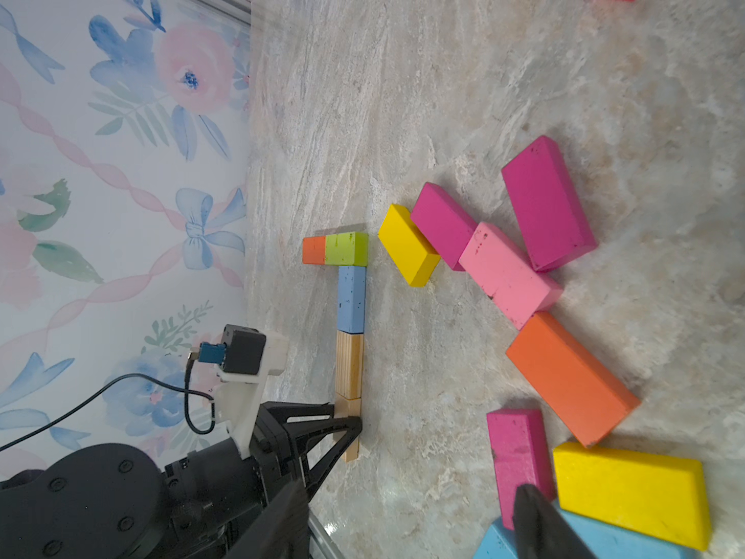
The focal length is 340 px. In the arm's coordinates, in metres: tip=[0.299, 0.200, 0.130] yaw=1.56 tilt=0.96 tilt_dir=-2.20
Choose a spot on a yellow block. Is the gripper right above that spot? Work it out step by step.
Yellow block: pixel (631, 493)
Going straight down, the gripper lands at: (584, 428)
Offset right in the image: about 0.019 m
Offset up in the image: about -0.022 m
Image right, in the arm's axes = (cos(yaw), sin(yaw)) = (cos(1.56), sin(1.56)) = (0.011, 1.000)
Image up, in the arm's axes = (-sin(yaw), cos(yaw)) = (-1.000, 0.011)
Move = offset right * image right + offset up * image up = 0.019 * (0.011, 1.000) + (-0.022) * (-1.000, 0.011) = (0.022, 0.019) m
New position = tip + move = (0.299, 0.200) + (0.022, 0.019) = (0.321, 0.219) m
Length of the move = sqrt(0.022^2 + 0.019^2) = 0.029 m
Lined up (within 0.02 m)? 0.029 >= 0.02, so no
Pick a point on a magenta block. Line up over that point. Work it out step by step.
Magenta block: pixel (518, 458)
Going straight down, the gripper lands at: (584, 428)
Offset right in the image: about -0.037 m
Offset up in the image: about -0.024 m
Image right, in the arm's axes = (cos(yaw), sin(yaw)) = (cos(1.56), sin(1.56)) = (0.011, 1.000)
Image up, in the arm's axes = (-sin(yaw), cos(yaw)) = (-1.000, 0.011)
Move = offset right * image right + offset up * image up = -0.037 * (0.011, 1.000) + (-0.024) * (-1.000, 0.011) = (0.024, -0.037) m
New position = tip + move = (0.299, 0.200) + (0.024, -0.037) = (0.323, 0.163) m
Length of the move = sqrt(0.024^2 + (-0.037)^2) = 0.044 m
Lined up before the move (within 0.02 m)? 0.044 >= 0.02, so no
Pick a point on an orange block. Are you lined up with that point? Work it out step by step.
Orange block: pixel (315, 249)
Going straight down, the gripper lands at: (584, 428)
Offset right in the image: about -0.296 m
Offset up in the image: about 0.119 m
Image right, in the arm's axes = (cos(yaw), sin(yaw)) = (cos(1.56), sin(1.56)) = (0.011, 1.000)
Image up, in the arm's axes = (-sin(yaw), cos(yaw)) = (-1.000, 0.011)
Move = offset right * image right + offset up * image up = -0.296 * (0.011, 1.000) + 0.119 * (-1.000, 0.011) = (-0.122, -0.295) m
New position = tip + move = (0.299, 0.200) + (-0.122, -0.295) = (0.177, -0.095) m
Length of the move = sqrt((-0.122)^2 + (-0.295)^2) = 0.319 m
Lined up (within 0.02 m)? 0.319 >= 0.02, so no
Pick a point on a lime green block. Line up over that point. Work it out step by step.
Lime green block: pixel (345, 249)
Going straight down, the gripper lands at: (584, 428)
Offset right in the image: about -0.229 m
Offset up in the image: about 0.111 m
Image right, in the arm's axes = (cos(yaw), sin(yaw)) = (cos(1.56), sin(1.56)) = (0.011, 1.000)
Image up, in the arm's axes = (-sin(yaw), cos(yaw)) = (-1.000, 0.011)
Move = offset right * image right + offset up * image up = -0.229 * (0.011, 1.000) + 0.111 * (-1.000, 0.011) = (-0.114, -0.228) m
New position = tip + move = (0.299, 0.200) + (-0.114, -0.228) = (0.185, -0.028) m
Length of the move = sqrt((-0.114)^2 + (-0.228)^2) = 0.255 m
Lined up before the move (within 0.02 m)? 0.255 >= 0.02, so no
